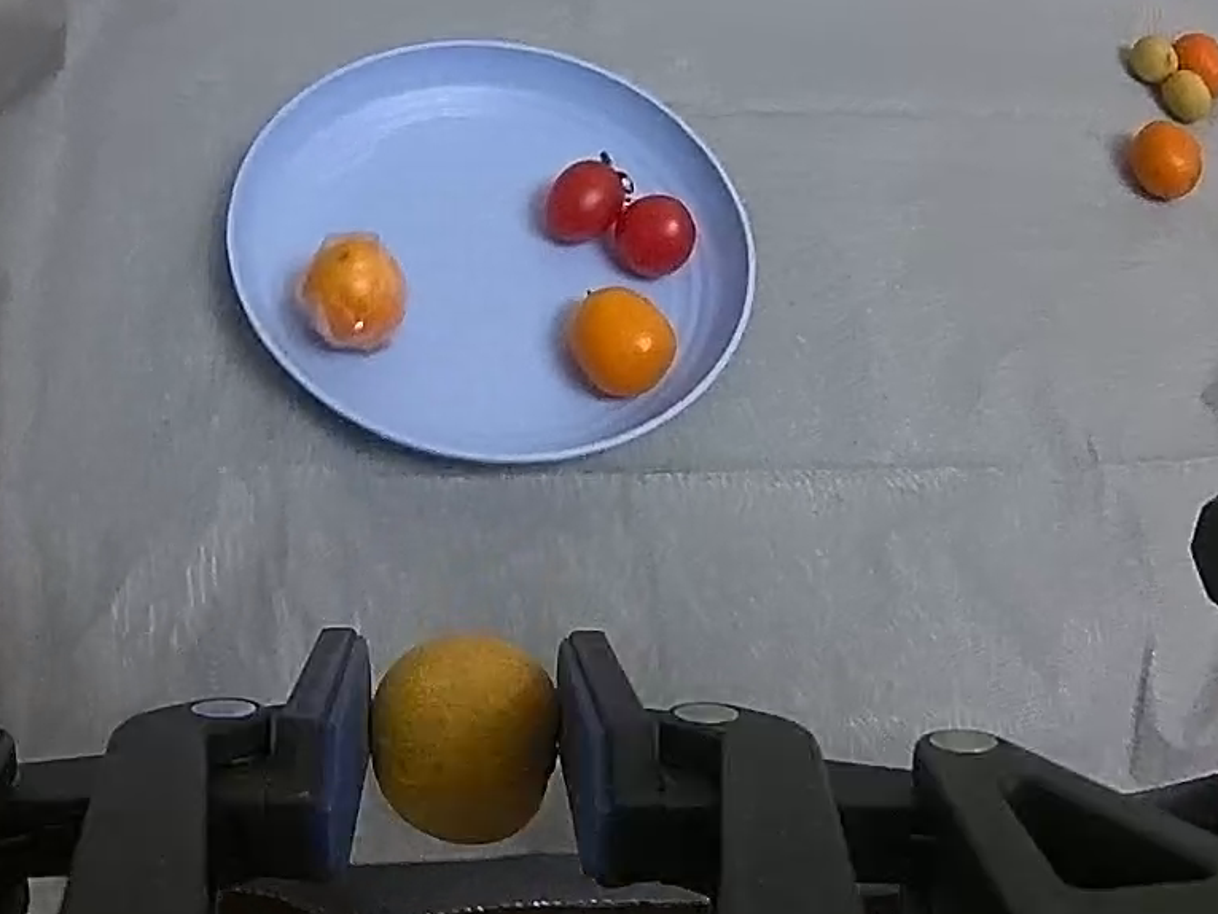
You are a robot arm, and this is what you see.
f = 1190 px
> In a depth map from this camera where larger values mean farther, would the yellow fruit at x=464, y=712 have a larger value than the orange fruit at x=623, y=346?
no
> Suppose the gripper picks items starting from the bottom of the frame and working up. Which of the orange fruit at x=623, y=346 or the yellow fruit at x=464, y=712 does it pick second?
the orange fruit
